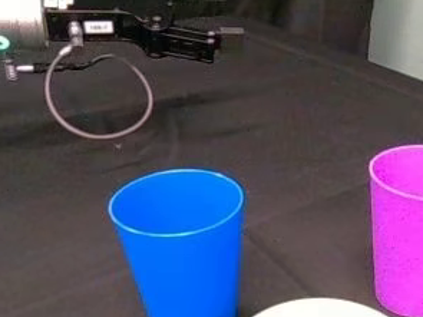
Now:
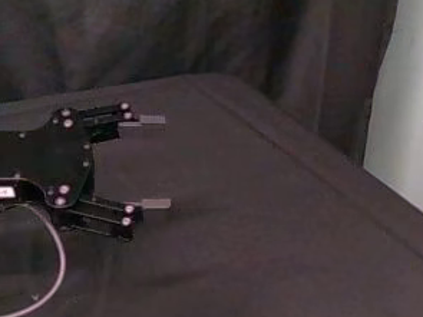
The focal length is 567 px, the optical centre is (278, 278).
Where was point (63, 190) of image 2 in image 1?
[156, 18]
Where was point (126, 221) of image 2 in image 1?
[210, 41]
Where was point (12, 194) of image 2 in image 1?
[110, 29]
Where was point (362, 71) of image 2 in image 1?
[359, 0]
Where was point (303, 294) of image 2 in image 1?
[345, 133]
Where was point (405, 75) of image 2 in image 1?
[395, 12]
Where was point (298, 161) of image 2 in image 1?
[317, 61]
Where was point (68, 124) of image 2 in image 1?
out of view
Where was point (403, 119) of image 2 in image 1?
[396, 54]
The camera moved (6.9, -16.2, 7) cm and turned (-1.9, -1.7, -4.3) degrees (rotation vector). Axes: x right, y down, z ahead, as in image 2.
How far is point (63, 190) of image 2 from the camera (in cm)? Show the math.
Match in image 1: (156, 18)
Lens distortion: small
Without the rotation = (156, 18) rotated by (1.9, 1.7, 4.3) degrees = (192, -12)
Shift in y = -12 - 190 = -202 px
Pixels from centre = -12 - 278 = -290 px
Depth = (focal length · move down - pixels from centre · move ahead) / shift = (567 · (-16.2) - (-290) · 7) / (-202) = (-9185.4 - (-2030)) / (-202) = -7155.4 / (-202) = 35.4 cm
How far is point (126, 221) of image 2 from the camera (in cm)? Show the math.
Match in image 1: (210, 41)
Lens distortion: small
Without the rotation = (210, 41) rotated by (1.9, 1.7, 4.3) degrees = (245, 15)
Shift in y = 15 - 221 = -206 px
Pixels from centre = 15 - 278 = -263 px
Depth = (focal length · move down - pixels from centre · move ahead) / shift = (567 · (-16.2) - (-263) · 7) / (-206) = (-9185.4 - (-1841)) / (-206) = -7344.4 / (-206) = 35.7 cm
